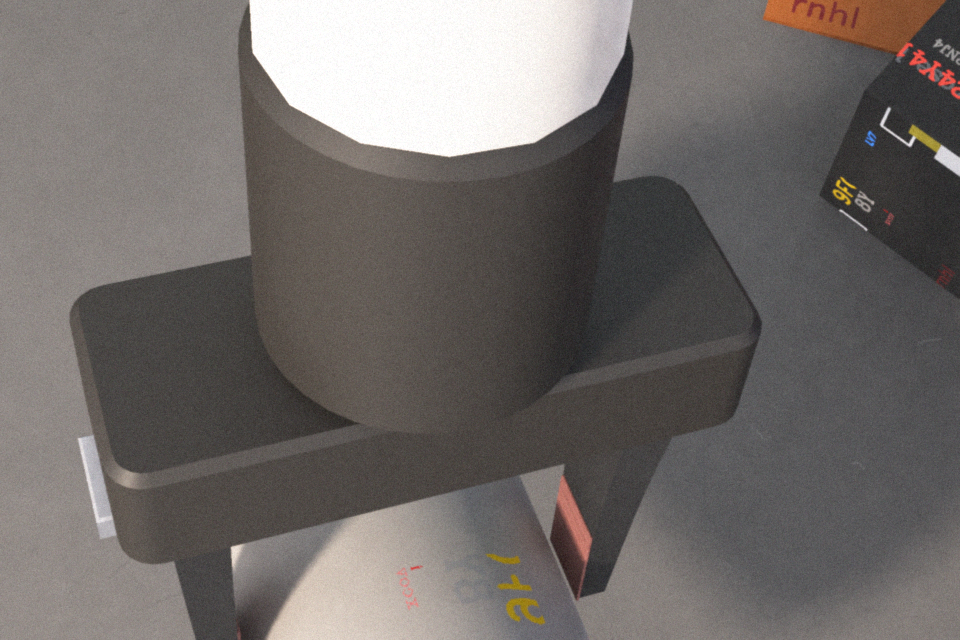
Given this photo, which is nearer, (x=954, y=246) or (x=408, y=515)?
(x=408, y=515)

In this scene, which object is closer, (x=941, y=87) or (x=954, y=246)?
(x=941, y=87)

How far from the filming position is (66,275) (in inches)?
20.78

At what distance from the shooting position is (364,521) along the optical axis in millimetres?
328

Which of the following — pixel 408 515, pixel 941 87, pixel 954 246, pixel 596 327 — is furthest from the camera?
pixel 954 246

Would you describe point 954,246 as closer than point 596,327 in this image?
No

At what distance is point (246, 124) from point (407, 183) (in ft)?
0.10

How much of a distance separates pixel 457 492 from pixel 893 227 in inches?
9.30

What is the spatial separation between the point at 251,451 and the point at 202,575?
49 millimetres

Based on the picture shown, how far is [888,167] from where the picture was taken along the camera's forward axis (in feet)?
1.61

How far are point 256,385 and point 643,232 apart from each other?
0.08 metres

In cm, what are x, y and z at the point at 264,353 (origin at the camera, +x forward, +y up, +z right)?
(26.2, -0.6, -3.6)

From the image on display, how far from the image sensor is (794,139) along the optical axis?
0.55m

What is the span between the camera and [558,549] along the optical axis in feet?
1.17

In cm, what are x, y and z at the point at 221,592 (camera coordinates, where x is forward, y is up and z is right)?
(29.7, -5.1, -4.9)

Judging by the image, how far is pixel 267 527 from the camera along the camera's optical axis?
265mm

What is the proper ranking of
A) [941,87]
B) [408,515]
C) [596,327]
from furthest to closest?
[941,87], [408,515], [596,327]

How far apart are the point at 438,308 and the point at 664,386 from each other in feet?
0.20

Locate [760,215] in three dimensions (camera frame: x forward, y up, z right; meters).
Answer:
(0.534, 0.035, 0.095)

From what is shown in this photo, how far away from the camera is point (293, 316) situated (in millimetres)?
241

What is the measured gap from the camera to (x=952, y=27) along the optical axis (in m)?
0.47

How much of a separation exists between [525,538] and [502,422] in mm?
82

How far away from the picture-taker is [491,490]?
0.34 m
